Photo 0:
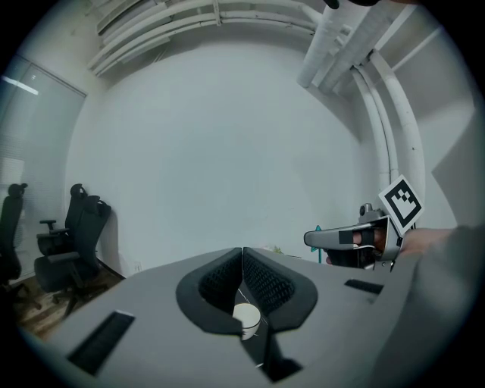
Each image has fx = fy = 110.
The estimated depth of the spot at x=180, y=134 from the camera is 74.0 cm.
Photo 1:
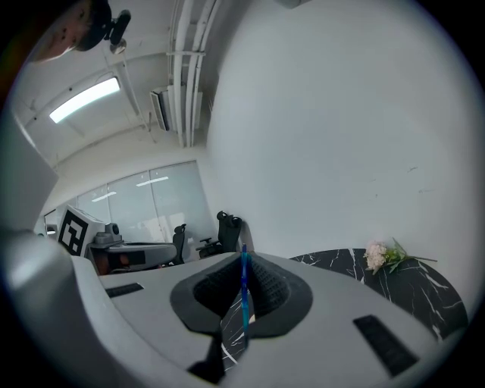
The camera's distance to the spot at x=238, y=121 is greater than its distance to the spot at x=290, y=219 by 29.2 cm.
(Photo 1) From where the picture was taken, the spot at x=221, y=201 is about 249.5 cm away.
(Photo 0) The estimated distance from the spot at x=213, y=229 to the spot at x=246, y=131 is 70.0 cm.
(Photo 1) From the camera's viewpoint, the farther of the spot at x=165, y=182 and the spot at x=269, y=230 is the spot at x=165, y=182.
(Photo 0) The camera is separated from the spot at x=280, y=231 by 72.7 cm.
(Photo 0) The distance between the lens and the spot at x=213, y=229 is 73.4 cm.
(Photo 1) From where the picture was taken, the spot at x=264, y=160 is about 88.0 cm away.
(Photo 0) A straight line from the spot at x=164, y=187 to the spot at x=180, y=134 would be 41.6 cm long.
